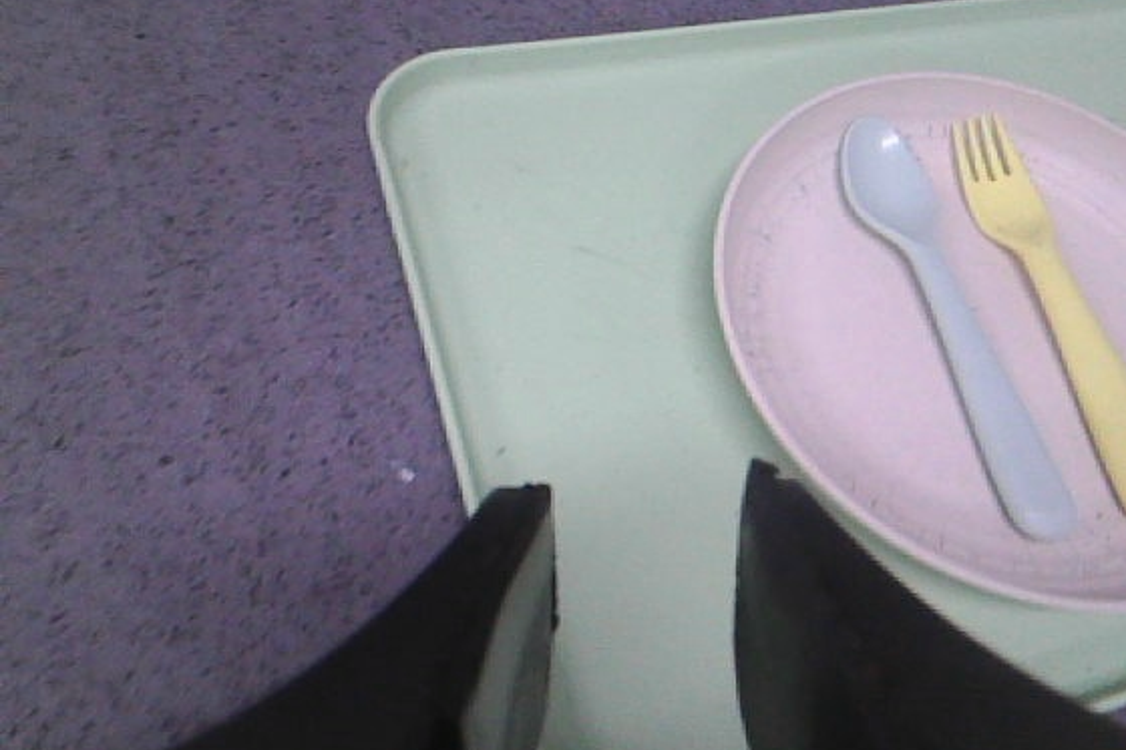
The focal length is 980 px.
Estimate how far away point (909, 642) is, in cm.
8.0
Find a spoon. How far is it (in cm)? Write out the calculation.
Position in the image: (891, 196)
Edges: (854, 124), (1064, 536)
Size in pixels = sqrt((1064 - 854)^2 + (536 - 124)^2) = 462 px
Real size ≈ 15.6 cm
Distance = focal length * real size / size in pixels = 980 * 15.6 / 462 = 33.1 cm
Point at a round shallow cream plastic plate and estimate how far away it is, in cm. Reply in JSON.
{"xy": [829, 332], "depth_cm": 32.3}
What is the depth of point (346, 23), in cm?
36.4
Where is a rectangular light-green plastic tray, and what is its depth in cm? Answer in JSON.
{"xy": [555, 171], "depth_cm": 34.2}
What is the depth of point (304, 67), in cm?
35.0
